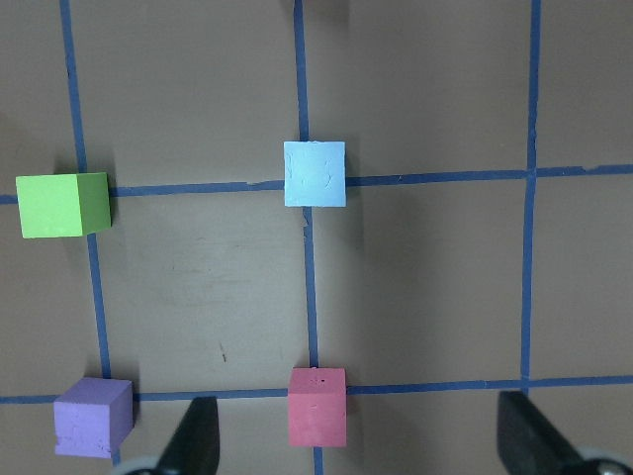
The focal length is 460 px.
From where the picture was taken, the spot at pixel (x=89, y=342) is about 53 cm away.
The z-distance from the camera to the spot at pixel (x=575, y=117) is 48 cm.
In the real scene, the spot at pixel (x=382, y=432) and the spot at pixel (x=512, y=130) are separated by 37 cm, point to point.
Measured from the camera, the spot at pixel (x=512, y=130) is 48 cm away.
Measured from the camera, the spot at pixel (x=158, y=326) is 53 cm away.
